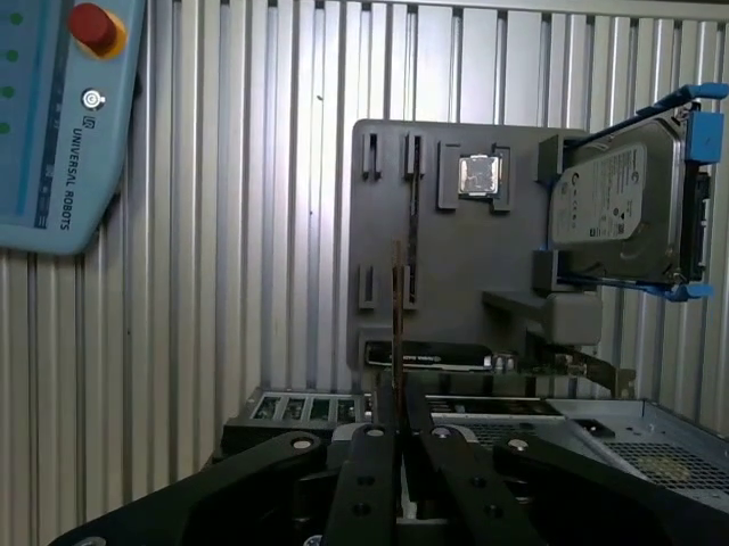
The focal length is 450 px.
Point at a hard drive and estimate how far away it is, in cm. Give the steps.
Location: (615, 205)
Endpoints: (625, 280), (634, 123)
Size in the image = √((634 − 625)² + (280 − 123)²) = 157 px
True size ≈ 9.8 cm
Depth = focal length × true size / size in the image = 450 × 9.8 / 157 = 28.1 cm
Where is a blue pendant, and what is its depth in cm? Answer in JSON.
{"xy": [57, 125], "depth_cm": 34.7}
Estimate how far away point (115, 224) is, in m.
0.38
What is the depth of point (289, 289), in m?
0.39
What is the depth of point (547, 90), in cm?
39.1
